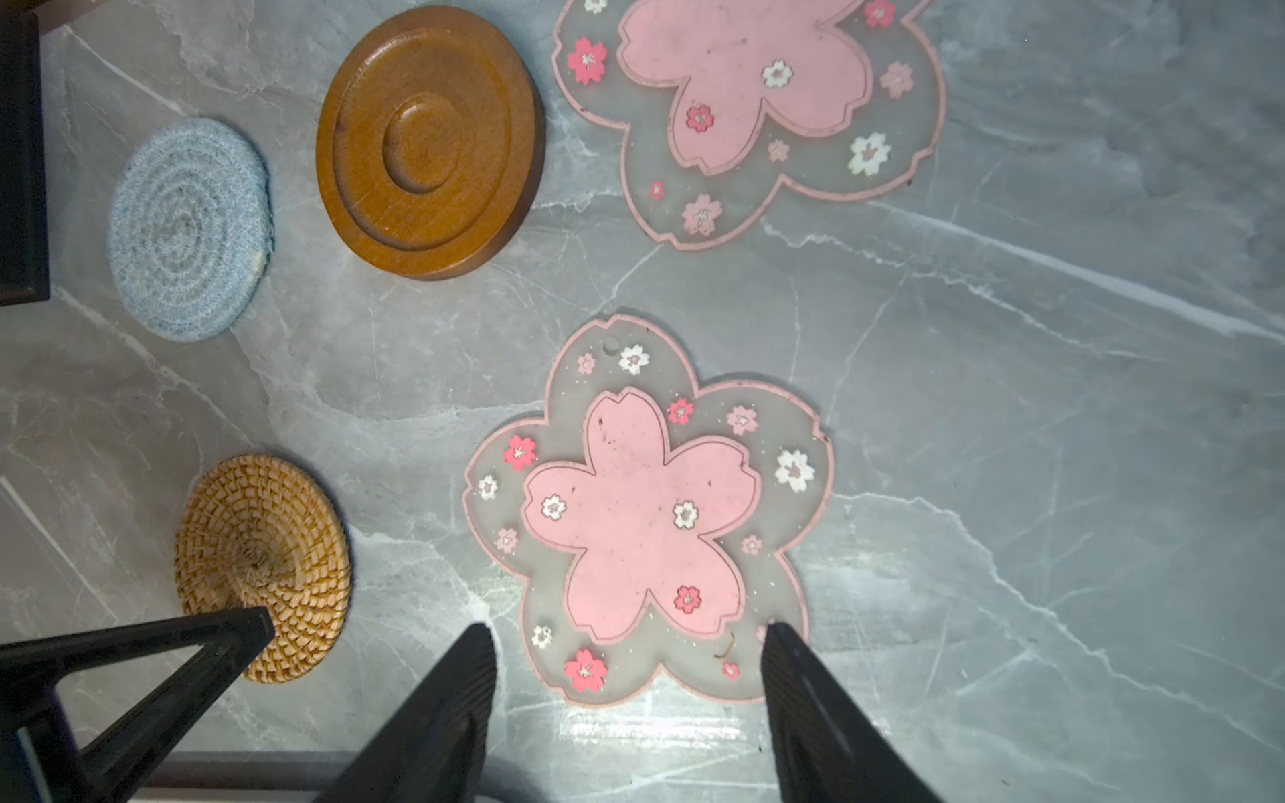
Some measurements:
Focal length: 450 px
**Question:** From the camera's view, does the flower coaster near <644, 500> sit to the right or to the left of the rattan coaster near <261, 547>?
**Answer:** Right.

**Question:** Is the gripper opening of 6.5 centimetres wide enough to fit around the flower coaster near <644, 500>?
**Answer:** No.

